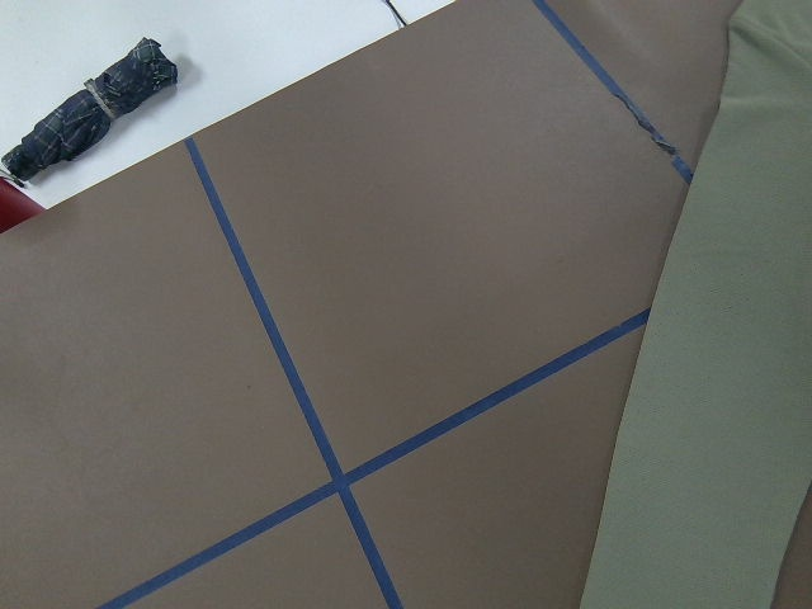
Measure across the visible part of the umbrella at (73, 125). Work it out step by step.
Physical span ≈ 24.1 cm
Endpoints: (11, 173), (164, 56)
Apparent span = √((164 − 11)² + (173 − 56)²) = 193 px
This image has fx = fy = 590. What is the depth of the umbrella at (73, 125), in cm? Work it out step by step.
Distance from the camera = focal length × physical span / apparent span = 590 × 24.1 / 193 = 73.7 cm
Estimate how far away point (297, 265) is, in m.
0.559
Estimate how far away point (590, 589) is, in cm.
43.3
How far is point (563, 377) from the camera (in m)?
0.490
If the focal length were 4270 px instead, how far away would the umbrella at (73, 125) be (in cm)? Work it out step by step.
Distance from the camera = focal length × physical span / apparent span = 4270 × 24.1 / 193 = 533.2 cm
